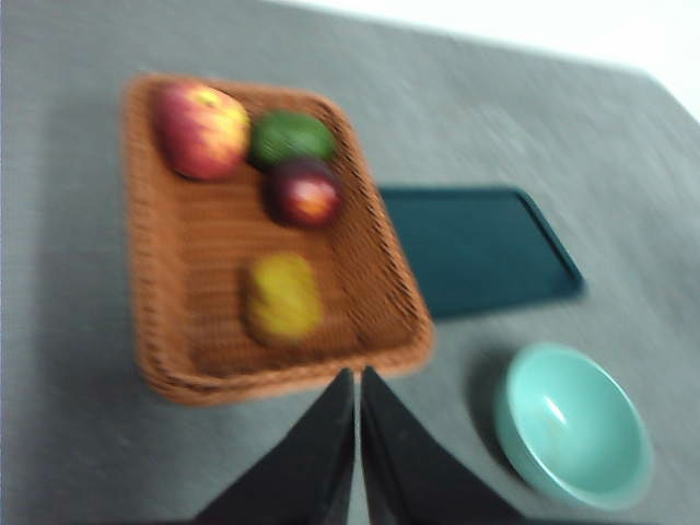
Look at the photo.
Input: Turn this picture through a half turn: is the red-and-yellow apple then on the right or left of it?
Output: right
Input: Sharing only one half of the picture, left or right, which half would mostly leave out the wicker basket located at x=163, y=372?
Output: right
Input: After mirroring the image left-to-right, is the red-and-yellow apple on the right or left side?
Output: right
